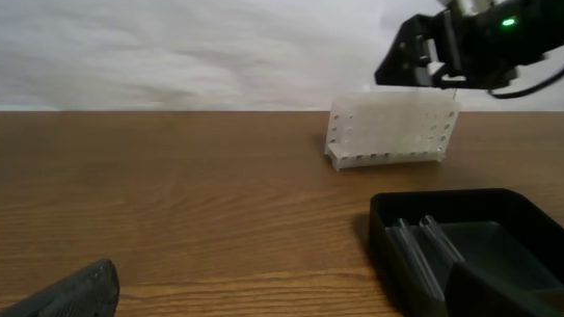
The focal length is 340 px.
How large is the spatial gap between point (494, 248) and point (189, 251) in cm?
32.0

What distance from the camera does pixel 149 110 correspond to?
23.99 inches

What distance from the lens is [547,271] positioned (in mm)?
335

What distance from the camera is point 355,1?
0.566m

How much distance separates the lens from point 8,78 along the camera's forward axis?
1.811ft

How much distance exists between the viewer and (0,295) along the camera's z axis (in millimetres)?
275

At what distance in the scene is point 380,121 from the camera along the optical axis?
0.459 metres

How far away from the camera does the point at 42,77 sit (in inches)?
21.97

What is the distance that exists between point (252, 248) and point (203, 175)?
0.484 feet

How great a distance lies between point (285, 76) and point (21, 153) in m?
0.424

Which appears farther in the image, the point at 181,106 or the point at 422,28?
the point at 181,106

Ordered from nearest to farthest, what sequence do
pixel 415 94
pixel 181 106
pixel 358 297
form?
pixel 358 297, pixel 415 94, pixel 181 106

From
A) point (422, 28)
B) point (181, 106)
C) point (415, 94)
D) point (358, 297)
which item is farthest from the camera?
point (181, 106)

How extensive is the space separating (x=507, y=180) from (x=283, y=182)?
1.075ft

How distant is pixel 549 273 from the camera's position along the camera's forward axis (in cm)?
33.4

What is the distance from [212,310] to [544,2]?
0.363m

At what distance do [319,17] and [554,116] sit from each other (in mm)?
565

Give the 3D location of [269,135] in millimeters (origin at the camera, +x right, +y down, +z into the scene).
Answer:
(-20, -38, 553)

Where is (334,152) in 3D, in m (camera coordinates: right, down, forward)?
(0.075, -0.009, 0.479)

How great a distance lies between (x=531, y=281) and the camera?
324 mm

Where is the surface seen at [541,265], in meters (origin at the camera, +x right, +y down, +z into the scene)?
(0.265, 0.109, 0.341)

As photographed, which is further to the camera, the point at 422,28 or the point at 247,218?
the point at 247,218

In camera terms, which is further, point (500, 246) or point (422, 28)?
point (500, 246)
